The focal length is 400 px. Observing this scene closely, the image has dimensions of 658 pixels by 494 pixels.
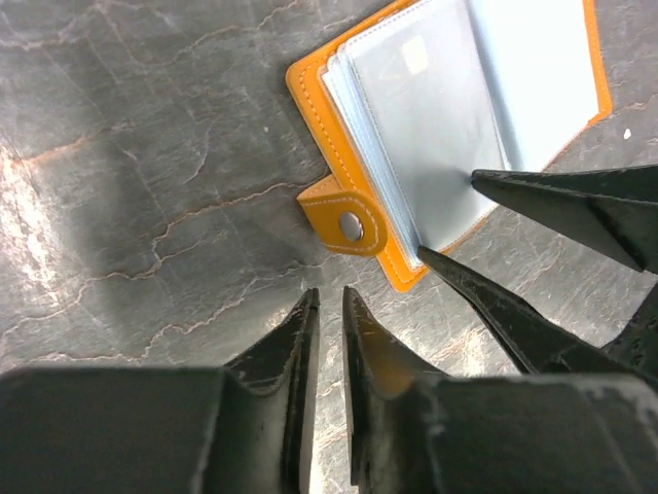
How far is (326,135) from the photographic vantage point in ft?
0.46

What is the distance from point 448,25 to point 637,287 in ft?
0.85

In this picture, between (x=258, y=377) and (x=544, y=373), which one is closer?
(x=258, y=377)

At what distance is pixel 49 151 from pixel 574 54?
0.728 feet

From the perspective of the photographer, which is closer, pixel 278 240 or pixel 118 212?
pixel 118 212

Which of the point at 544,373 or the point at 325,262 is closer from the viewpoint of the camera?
the point at 544,373

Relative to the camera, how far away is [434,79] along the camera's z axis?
0.507 ft

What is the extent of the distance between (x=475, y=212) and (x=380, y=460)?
146mm

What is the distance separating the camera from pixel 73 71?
10.8cm

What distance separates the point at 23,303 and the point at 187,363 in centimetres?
5.3

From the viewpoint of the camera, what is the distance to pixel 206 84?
124mm

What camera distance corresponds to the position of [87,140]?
113mm

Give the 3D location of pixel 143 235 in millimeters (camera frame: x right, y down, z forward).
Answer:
(-60, -4, 125)

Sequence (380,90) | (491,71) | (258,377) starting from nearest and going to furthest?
(258,377), (380,90), (491,71)

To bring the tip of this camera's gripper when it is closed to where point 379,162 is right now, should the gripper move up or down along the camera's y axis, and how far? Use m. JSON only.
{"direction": "up", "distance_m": 0.052}

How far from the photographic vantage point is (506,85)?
0.17m

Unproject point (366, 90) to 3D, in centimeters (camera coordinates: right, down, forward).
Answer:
(1.1, -5.5, 14.1)

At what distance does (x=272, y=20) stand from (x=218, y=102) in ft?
0.11

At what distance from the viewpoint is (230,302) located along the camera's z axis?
0.473 feet

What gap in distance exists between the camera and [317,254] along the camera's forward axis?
157 mm

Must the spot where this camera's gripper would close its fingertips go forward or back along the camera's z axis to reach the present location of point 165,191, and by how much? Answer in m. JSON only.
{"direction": "back", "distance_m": 0.024}

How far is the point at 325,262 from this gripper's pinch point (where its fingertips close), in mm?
18

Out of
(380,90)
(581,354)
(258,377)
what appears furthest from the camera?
(380,90)

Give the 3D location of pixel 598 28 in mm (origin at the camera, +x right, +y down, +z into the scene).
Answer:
(138, -115, 208)

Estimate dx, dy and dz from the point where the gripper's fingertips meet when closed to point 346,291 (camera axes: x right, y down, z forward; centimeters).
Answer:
(0.6, -0.3, 0.1)

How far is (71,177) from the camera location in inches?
4.44

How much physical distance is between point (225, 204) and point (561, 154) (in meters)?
0.18
